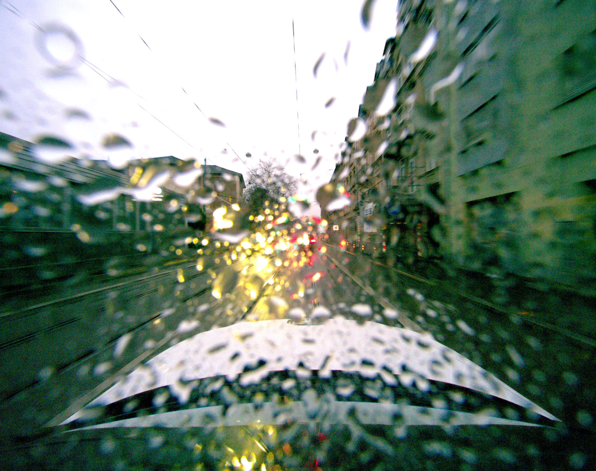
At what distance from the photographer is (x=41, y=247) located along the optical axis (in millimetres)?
11047

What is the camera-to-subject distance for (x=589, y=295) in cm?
532

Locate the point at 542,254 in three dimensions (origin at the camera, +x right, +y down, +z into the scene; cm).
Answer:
(701, 58, 650)

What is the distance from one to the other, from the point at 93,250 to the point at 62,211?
2789 mm

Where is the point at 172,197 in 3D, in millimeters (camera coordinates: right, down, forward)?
(-12941, -3641, 22323)

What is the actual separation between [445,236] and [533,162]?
4.85 metres

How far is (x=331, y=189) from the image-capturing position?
5695cm

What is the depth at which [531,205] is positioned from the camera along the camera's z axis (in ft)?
22.3

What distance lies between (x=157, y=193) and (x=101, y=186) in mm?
4145

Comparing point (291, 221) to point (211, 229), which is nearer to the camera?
point (291, 221)

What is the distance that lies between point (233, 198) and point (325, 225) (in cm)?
2662

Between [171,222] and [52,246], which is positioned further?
[171,222]

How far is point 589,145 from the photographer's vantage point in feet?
18.0

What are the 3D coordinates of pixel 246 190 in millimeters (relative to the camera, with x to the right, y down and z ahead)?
(-9906, -7635, 39932)

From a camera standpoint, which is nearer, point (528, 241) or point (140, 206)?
point (528, 241)

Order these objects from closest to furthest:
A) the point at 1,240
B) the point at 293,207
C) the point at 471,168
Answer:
the point at 471,168 < the point at 1,240 < the point at 293,207

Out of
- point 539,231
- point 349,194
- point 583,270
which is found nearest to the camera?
point 583,270

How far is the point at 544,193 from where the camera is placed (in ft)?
21.1

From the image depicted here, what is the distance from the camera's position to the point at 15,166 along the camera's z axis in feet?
33.1

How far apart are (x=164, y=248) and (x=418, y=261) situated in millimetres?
21053

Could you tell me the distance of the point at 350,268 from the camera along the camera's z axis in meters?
10.3

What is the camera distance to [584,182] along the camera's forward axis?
18.8ft

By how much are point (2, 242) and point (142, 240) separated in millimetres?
8230
